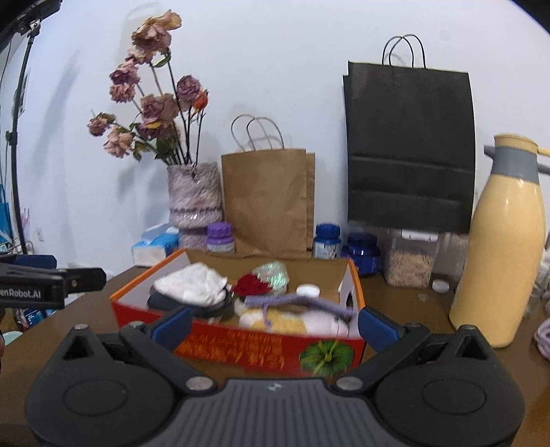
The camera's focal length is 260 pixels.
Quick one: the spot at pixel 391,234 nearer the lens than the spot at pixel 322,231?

yes

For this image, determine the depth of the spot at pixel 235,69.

The camera is 527 mm from the spot at pixel 235,69.

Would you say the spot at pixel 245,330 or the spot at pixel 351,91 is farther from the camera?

The spot at pixel 351,91 is the more distant one.

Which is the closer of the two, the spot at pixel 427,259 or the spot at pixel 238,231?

The spot at pixel 427,259, it seems.

